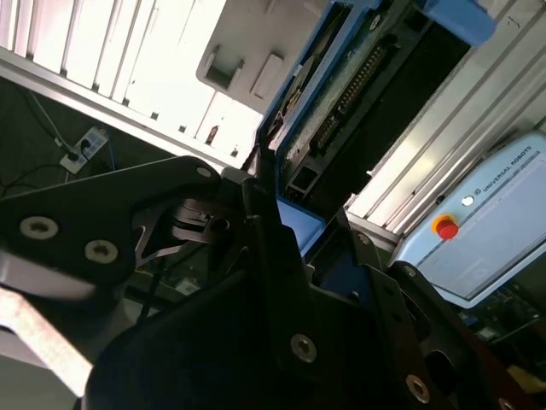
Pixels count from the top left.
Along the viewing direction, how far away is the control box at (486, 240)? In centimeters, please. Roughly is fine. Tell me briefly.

Somewhere near 55 cm.

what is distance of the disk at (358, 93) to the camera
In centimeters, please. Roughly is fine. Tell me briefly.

11 cm.

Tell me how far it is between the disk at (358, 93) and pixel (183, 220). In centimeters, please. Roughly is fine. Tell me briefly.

Approximately 7 cm.

